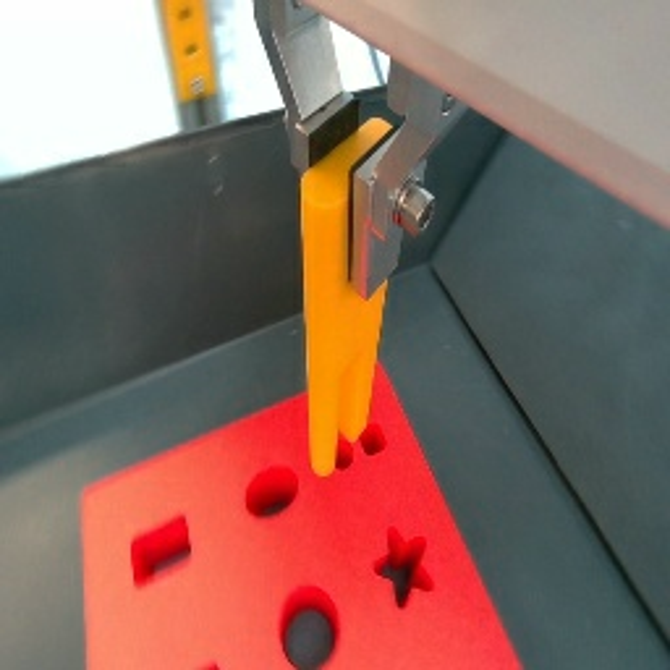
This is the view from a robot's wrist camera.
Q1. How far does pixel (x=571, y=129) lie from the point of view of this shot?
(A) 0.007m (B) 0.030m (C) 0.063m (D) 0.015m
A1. C

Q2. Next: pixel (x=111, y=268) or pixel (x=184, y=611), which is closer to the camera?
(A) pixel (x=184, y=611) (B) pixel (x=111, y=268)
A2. A

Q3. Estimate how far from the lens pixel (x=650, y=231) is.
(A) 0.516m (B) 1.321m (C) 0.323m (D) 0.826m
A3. C

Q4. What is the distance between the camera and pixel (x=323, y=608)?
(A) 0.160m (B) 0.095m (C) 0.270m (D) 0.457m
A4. C

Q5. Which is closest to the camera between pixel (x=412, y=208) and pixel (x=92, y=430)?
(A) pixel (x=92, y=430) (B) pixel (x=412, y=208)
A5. B

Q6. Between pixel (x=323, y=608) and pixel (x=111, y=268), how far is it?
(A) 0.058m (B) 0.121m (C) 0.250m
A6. C

